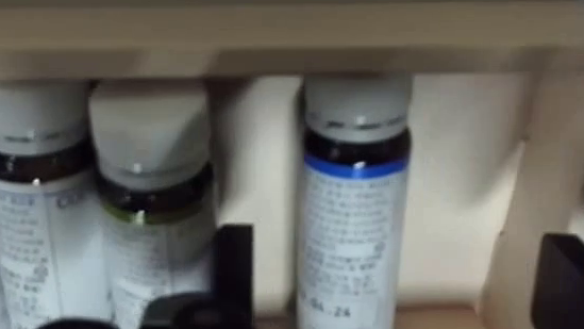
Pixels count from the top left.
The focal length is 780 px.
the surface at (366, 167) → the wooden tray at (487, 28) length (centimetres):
3.6
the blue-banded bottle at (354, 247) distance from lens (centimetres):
16.6
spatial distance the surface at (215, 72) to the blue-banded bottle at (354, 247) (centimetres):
5.1
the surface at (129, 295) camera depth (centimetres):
15.9
